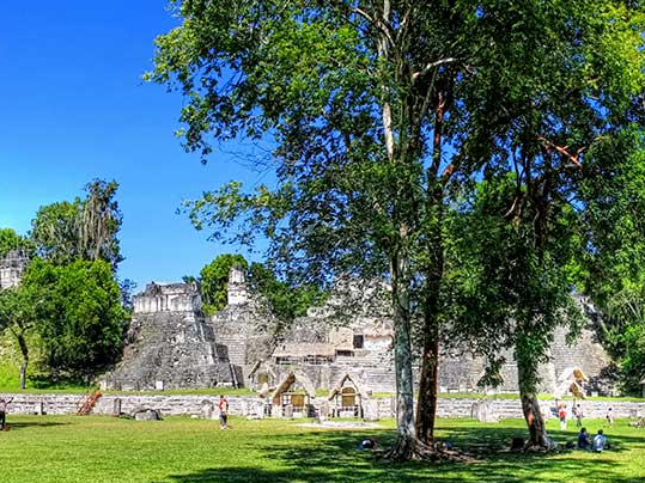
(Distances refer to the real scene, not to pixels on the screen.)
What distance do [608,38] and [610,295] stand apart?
5.34 m

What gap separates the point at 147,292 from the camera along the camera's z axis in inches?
2678

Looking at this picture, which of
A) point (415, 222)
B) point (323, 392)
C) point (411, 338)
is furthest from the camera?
point (323, 392)

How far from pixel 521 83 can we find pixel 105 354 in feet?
179

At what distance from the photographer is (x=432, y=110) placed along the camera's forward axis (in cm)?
1877

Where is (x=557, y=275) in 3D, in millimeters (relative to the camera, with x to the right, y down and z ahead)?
(4029, 576, 17495)

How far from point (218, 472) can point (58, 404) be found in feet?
108

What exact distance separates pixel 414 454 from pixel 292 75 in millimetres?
6347

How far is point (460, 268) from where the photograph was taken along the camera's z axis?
16317 mm

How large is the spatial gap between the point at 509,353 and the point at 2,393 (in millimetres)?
23459

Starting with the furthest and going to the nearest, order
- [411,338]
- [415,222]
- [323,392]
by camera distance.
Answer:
[323,392], [411,338], [415,222]

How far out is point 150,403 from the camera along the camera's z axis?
142 feet

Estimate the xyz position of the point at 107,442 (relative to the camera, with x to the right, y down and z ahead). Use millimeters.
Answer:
(-4359, 4211, 22516)

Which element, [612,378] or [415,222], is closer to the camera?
[415,222]

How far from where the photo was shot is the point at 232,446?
21.0m

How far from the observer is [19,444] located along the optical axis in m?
22.4

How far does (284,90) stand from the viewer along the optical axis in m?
16.4

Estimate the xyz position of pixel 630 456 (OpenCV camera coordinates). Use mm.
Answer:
(5628, 3907, 18435)

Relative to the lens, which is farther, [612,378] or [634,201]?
[612,378]

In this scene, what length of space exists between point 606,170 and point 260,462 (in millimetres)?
7769

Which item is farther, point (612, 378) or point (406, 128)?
point (612, 378)

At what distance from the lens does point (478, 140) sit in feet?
62.5

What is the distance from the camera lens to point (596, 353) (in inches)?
2228
